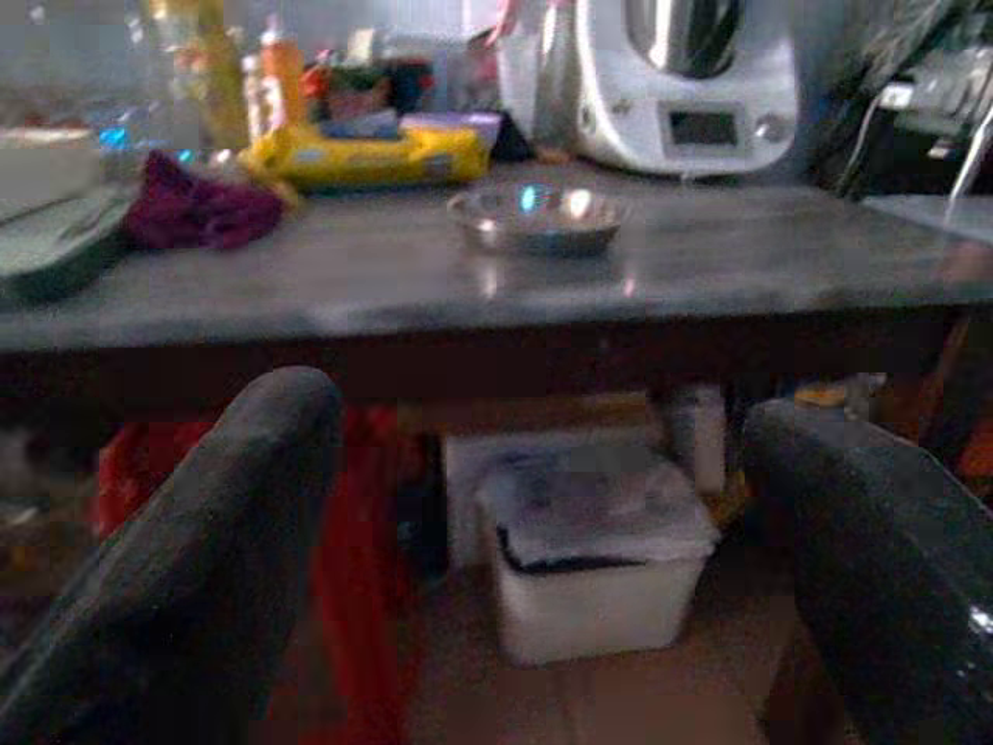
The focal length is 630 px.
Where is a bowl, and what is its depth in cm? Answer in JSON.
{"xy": [560, 210], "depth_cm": 56.3}
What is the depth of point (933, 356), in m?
0.542
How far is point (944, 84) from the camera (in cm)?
85.0
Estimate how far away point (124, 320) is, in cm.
38.5
